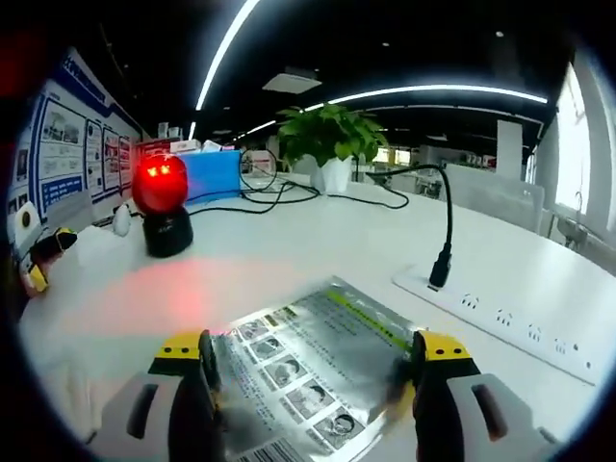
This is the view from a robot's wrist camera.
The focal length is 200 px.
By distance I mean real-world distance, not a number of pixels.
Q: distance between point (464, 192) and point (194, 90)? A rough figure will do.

About 500 centimetres.

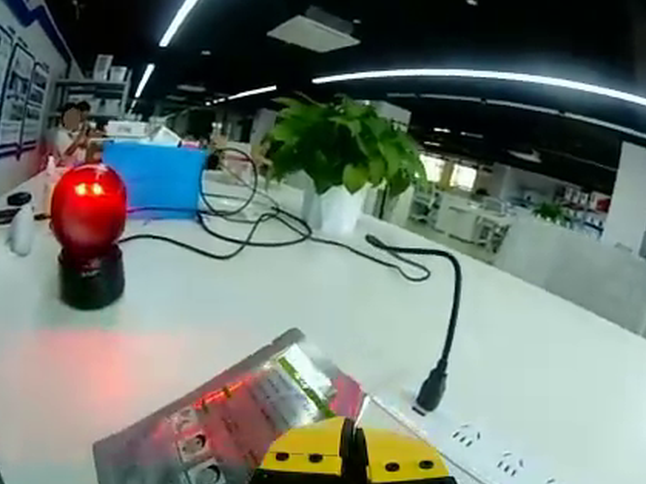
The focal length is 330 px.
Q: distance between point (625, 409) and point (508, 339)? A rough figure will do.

About 19 centimetres.

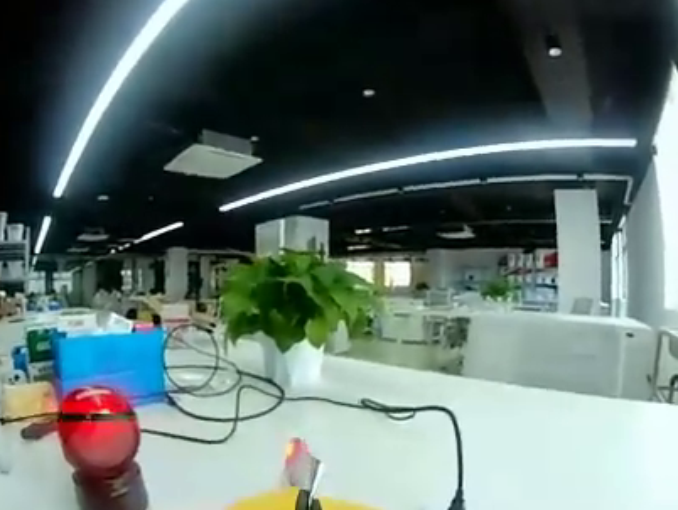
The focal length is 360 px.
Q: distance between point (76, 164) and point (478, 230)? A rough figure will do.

About 568 centimetres.

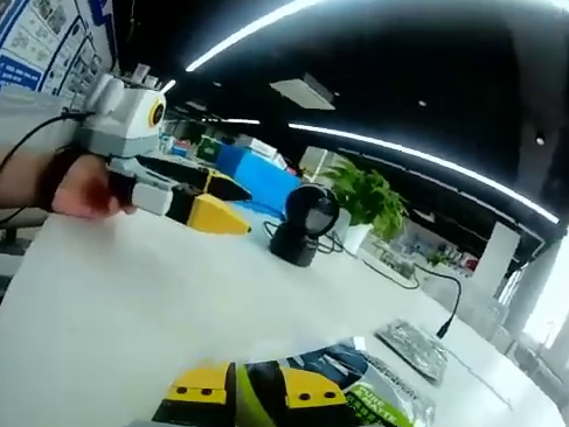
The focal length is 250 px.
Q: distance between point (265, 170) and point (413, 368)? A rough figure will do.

About 59 centimetres.

